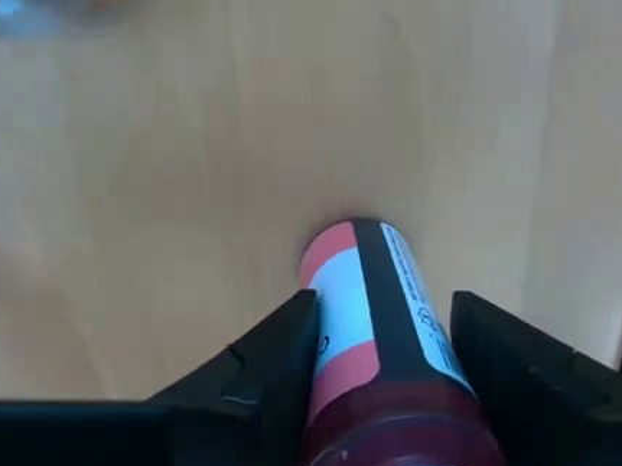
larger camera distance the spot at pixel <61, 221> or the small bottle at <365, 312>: spot at pixel <61, 221>
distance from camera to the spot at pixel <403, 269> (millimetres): 106
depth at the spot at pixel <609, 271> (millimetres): 152
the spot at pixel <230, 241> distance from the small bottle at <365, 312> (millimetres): 58
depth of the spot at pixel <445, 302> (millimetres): 151
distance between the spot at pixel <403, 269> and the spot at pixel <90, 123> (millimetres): 84
